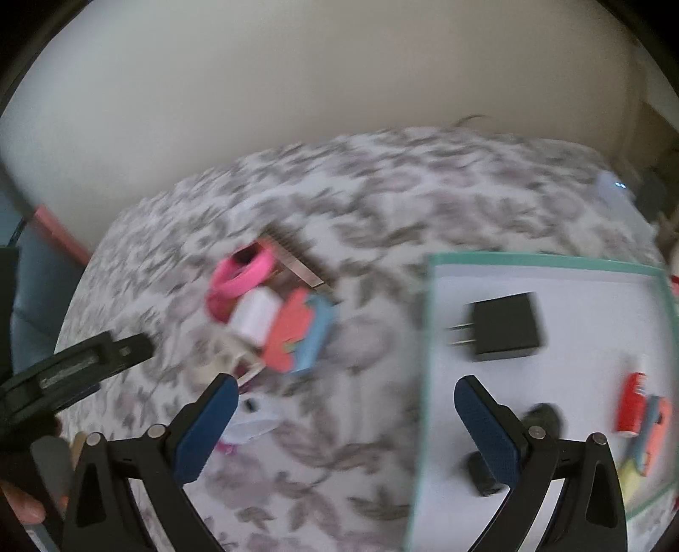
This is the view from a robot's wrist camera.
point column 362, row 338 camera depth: 0.206 m
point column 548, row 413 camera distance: 0.117 m
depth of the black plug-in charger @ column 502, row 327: 0.151 m
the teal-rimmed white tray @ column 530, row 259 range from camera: 0.171 m
